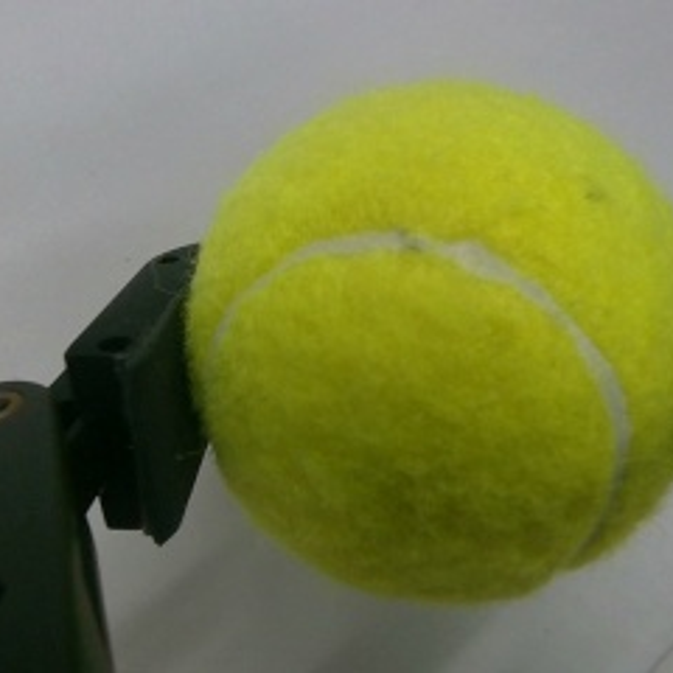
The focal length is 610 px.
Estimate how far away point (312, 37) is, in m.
0.17
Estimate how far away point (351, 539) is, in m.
0.07
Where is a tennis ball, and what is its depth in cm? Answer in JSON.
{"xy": [447, 323], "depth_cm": 6.2}
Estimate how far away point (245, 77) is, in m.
0.16
